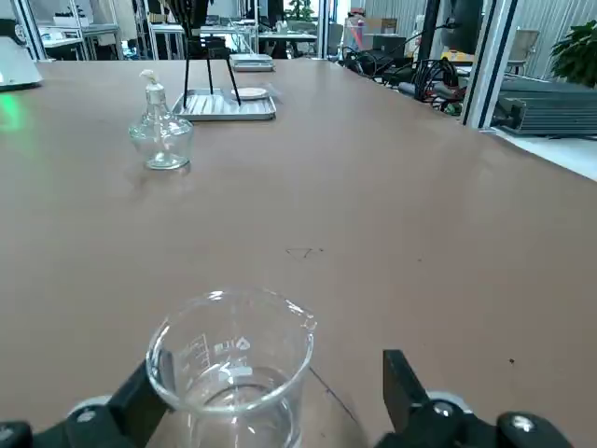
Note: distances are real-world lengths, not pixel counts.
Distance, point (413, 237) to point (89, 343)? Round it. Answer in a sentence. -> From point (413, 237) to point (89, 343) it is 27 centimeters.
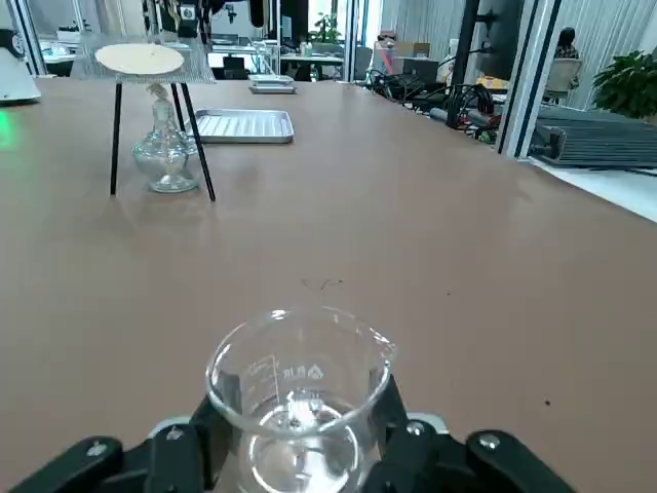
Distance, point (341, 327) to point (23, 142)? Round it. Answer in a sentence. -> From point (341, 327) to point (23, 142) it is 70 centimeters.
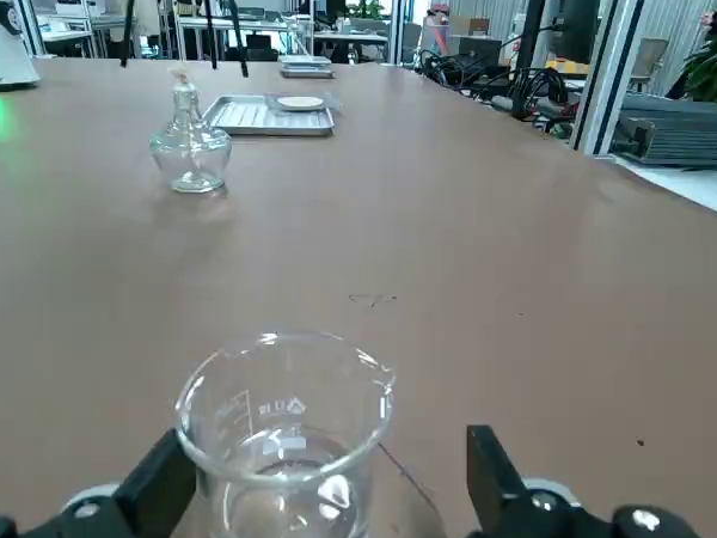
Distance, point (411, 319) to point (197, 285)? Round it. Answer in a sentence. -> From point (411, 319) to point (197, 285) it is 14 centimeters.
